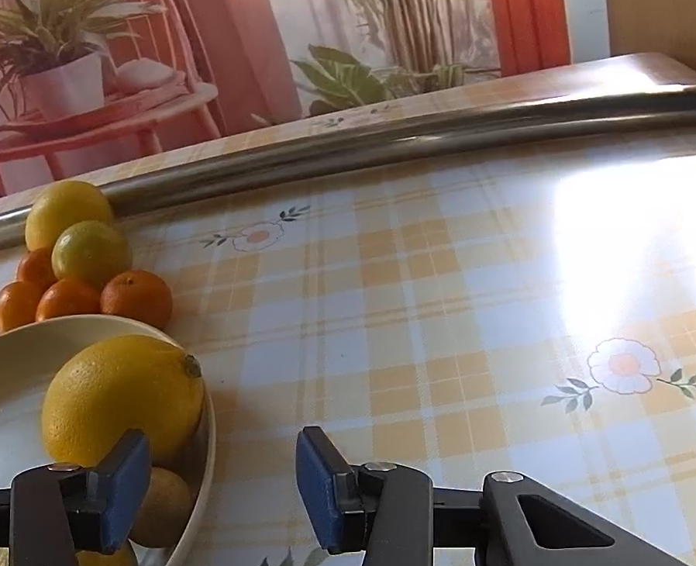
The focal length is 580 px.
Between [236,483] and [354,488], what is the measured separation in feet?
0.383

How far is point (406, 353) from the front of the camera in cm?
24.4

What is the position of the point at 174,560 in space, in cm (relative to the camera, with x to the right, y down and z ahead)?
(-4.9, 8.3, 15.2)

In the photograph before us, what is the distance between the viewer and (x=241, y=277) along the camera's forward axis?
12.30 inches

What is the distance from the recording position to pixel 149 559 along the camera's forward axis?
170 millimetres

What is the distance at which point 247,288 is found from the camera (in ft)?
0.990

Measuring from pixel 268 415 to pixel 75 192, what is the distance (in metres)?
0.211

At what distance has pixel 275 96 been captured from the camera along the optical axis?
778mm

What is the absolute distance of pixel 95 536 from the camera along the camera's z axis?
86 mm

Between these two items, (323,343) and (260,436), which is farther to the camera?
(323,343)

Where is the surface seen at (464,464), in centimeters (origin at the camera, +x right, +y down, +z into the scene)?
(4.3, 6.2, 19.5)

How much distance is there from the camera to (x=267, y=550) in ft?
0.588

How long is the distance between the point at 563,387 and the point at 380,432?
7.3 centimetres

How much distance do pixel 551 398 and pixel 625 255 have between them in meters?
0.100

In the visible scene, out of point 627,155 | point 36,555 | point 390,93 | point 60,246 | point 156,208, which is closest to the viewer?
point 36,555

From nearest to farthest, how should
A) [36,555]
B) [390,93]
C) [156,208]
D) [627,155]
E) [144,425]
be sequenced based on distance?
[36,555], [144,425], [627,155], [156,208], [390,93]

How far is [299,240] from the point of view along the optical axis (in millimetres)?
330

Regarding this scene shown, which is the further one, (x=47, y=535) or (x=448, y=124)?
(x=448, y=124)

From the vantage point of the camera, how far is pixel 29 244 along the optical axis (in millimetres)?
339

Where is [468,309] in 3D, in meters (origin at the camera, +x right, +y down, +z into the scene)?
(0.054, 0.012, 0.257)

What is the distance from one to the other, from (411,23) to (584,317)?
57.4cm

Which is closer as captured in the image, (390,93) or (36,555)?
(36,555)

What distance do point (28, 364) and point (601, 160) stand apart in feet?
1.160
